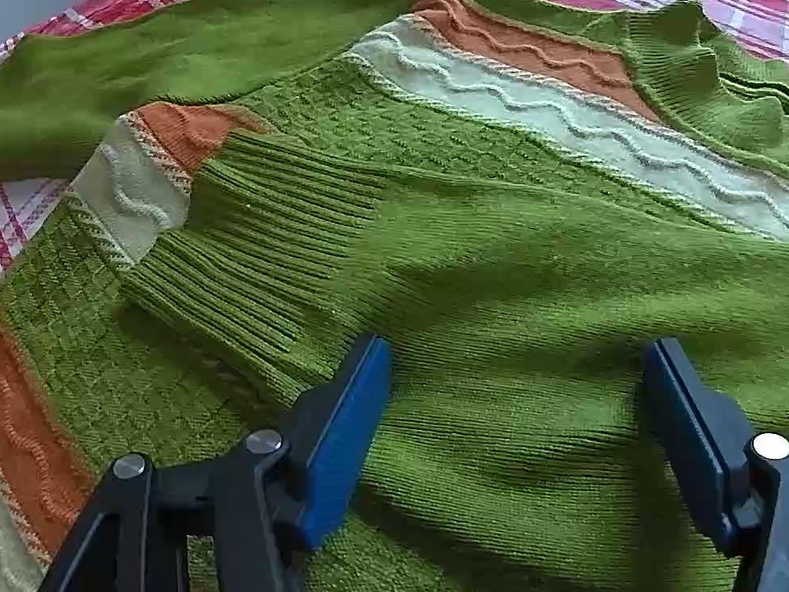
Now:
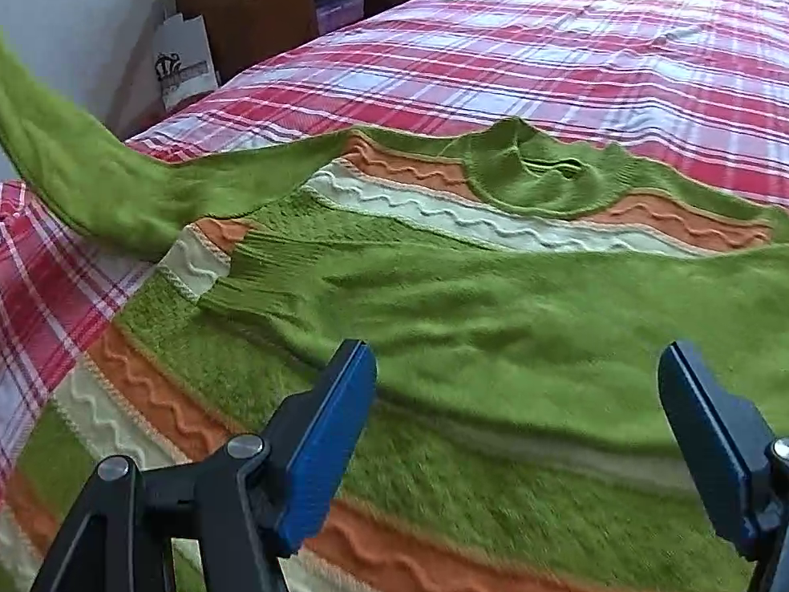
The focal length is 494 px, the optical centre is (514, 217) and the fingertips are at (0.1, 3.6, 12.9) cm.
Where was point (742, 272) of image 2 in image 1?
out of view
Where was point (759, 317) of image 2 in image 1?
out of view
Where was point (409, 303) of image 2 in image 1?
[587, 347]
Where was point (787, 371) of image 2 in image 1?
out of view
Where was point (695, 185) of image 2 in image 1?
out of view
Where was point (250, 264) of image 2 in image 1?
[229, 207]
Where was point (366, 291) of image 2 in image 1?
[492, 309]
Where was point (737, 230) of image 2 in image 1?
out of view
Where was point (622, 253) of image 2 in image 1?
out of view
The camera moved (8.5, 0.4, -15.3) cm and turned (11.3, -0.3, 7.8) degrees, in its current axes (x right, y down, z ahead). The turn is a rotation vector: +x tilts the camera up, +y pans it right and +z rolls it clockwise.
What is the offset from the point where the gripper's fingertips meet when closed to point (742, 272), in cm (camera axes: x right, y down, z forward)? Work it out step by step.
Same point in image 1: out of view, so can't triangulate
Depth by eye ~ 26.7 cm
Right of the camera ~ 13.4 cm
Down from the camera ~ 3.2 cm
From the fingertips = (right, down, depth) - fingertips = (13.4, 3.2, 26.7) - (0.1, 3.6, 12.9) = (13.3, -0.4, 13.8) cm
Is that point where the fingertips would close? no
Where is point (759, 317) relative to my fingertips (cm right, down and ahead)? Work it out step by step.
Same point in image 1: out of view, so can't triangulate
Depth by eye ~ 24.1 cm
Right of the camera ~ 13.3 cm
Down from the camera ~ 5.4 cm
From the fingertips = (right, down, depth) - fingertips = (13.3, 5.4, 24.1) - (0.1, 3.6, 12.9) = (13.2, 1.8, 11.2) cm
Is that point where the fingertips would close? no
